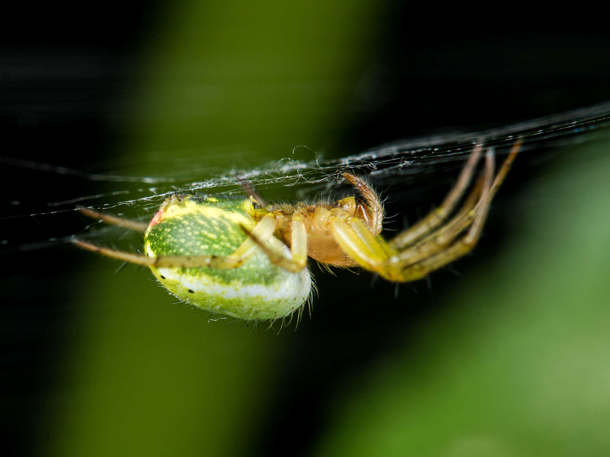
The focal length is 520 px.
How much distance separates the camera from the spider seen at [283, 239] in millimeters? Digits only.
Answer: 17
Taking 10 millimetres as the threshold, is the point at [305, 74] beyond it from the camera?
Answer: yes
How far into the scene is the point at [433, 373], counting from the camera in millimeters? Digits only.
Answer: 19
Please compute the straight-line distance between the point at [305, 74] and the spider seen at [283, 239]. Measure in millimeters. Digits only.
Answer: 8
